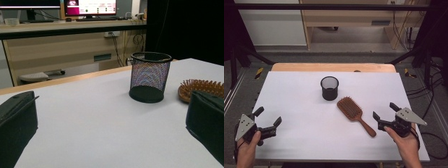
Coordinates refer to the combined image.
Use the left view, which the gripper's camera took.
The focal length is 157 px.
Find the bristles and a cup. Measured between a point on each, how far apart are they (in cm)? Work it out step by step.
Bristles: at (214, 89), depth ≈ 35.8 cm
Cup: at (149, 77), depth ≈ 33.4 cm
Difference across the image ≈ 16.2 cm
Depth difference = 35.8 - 33.4 = 2.4 cm
Straight-line distance = √(difference across the image² + depth difference²) = √(16.2² + 2.4²) = 16.4 cm
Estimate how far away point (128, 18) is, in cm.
175.9
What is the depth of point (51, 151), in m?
0.23
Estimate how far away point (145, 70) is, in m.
0.33
